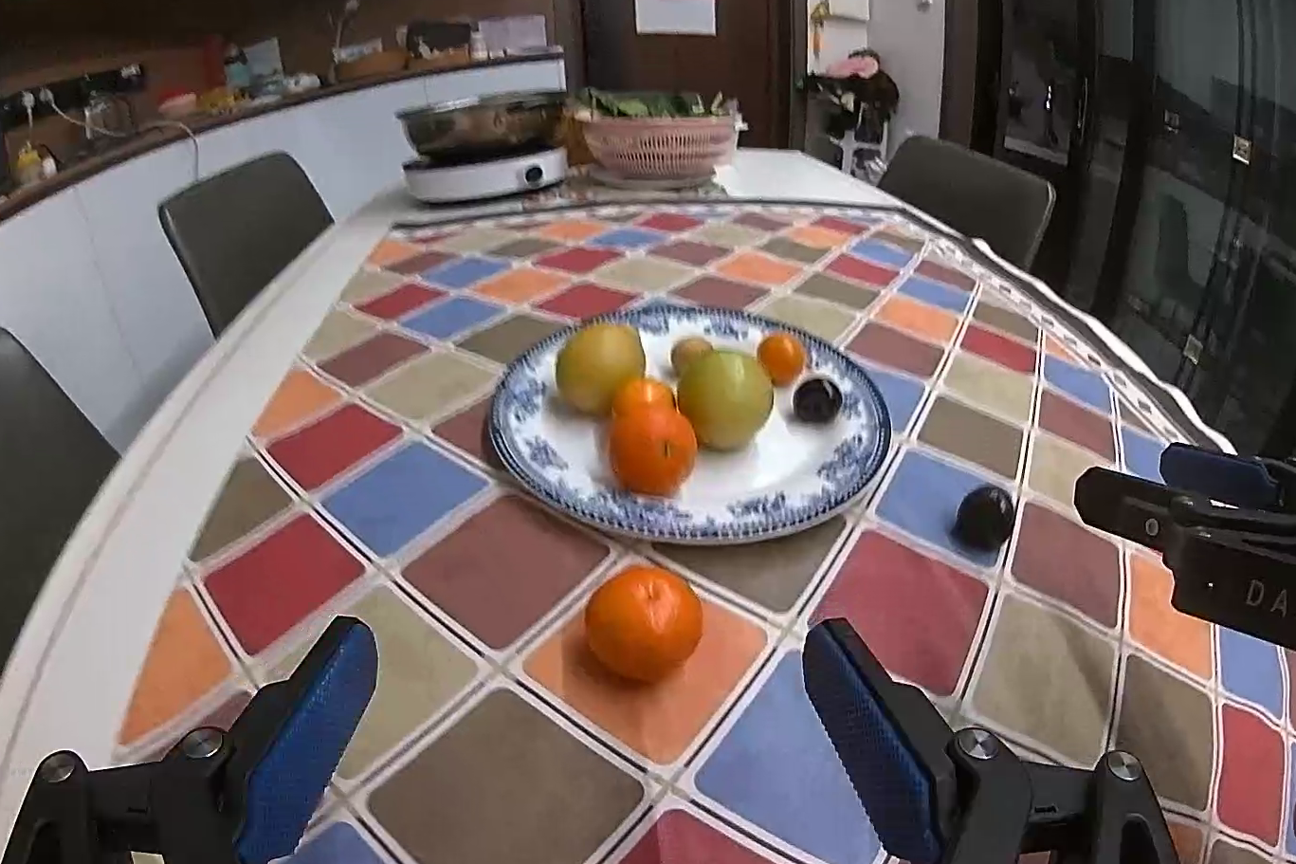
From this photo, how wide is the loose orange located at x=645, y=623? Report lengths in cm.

My estimate is 4 cm.

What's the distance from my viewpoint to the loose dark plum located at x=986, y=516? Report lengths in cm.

22 cm or so.

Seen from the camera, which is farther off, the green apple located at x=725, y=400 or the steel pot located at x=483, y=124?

I'd go with the steel pot.

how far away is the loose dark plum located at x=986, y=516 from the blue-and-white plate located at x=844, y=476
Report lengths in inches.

Around 3 in.

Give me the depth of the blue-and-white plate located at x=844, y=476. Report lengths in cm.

Roughly 26 cm from the viewpoint.

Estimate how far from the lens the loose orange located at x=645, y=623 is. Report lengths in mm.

I'd say 181 mm.

